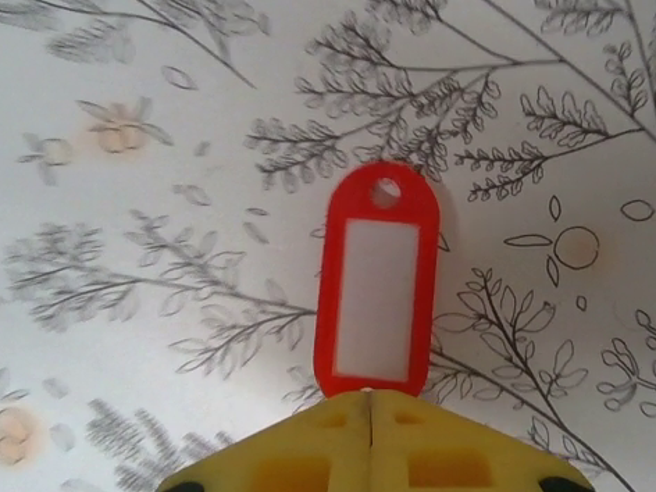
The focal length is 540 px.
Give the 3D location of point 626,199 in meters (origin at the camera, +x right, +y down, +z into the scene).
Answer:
(0.059, -0.009, 0.104)

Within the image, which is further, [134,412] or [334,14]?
[134,412]

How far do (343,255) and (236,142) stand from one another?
0.102 ft

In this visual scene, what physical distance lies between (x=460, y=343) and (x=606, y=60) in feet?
0.208

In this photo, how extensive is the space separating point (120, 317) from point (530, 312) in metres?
0.087

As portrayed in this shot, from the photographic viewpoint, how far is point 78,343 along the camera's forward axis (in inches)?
4.87

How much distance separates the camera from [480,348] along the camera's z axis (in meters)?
0.114

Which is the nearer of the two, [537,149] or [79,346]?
[537,149]

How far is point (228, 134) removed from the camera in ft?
0.359

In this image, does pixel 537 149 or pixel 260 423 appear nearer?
pixel 537 149

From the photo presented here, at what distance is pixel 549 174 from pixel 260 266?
0.062 m

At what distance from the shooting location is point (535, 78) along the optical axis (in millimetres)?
100

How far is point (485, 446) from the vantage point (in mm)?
71

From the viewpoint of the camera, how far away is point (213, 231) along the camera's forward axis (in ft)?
0.375

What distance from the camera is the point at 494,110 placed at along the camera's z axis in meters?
0.103

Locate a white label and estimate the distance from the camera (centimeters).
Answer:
(377,281), 10.8 centimeters

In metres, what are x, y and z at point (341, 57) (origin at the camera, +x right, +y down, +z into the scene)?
(0.003, -0.037, 0.103)

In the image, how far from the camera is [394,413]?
3.25 inches
